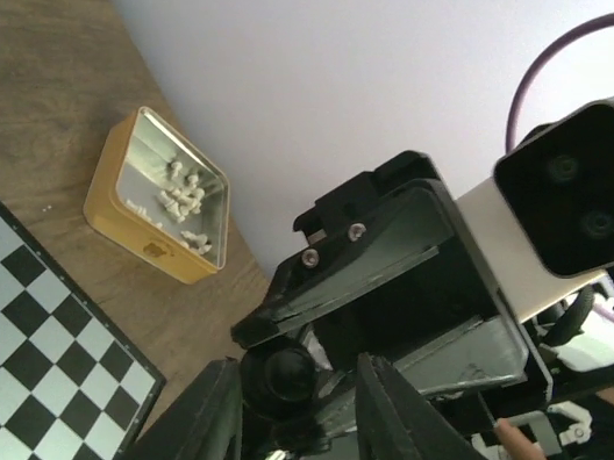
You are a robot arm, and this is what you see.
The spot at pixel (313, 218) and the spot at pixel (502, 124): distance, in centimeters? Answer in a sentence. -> I get 59.7 cm.
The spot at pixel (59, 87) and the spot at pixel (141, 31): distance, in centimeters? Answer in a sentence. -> I get 29.9 cm.
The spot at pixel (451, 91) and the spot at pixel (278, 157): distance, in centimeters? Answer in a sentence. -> I get 30.4 cm.
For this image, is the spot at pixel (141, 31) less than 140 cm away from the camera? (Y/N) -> Y
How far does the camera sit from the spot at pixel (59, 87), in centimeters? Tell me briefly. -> Roughly 55.8 cm from the viewpoint.
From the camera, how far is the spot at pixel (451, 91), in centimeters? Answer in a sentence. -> I'd say 69.7 cm.
